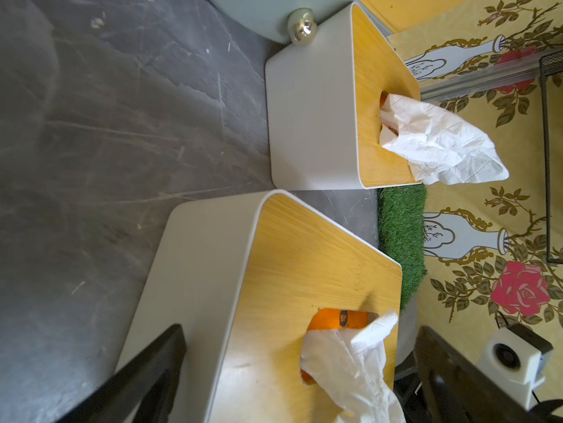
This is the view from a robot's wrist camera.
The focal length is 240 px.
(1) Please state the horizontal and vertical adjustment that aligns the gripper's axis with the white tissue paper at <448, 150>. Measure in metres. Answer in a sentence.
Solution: The alignment correction needed for the white tissue paper at <448, 150> in the gripper's frame is 0.138 metres to the right and 0.032 metres up.
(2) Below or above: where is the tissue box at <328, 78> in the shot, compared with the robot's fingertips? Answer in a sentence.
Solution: The tissue box at <328, 78> appears above the robot's fingertips in the shot.
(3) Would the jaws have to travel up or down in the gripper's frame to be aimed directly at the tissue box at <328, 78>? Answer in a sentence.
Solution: In the tool frame, the vertical direction toward the tissue box at <328, 78> is up.
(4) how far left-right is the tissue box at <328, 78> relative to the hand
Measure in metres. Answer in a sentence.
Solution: With respect to the gripper tips, the lateral displacement of the tissue box at <328, 78> is 0.024 metres to the right.
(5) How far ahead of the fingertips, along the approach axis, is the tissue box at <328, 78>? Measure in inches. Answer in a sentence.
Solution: The along-axis distance from the fingertips to the tissue box at <328, 78> works out to 5.4 inches.
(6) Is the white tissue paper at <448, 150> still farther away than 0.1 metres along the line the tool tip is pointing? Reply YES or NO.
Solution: YES
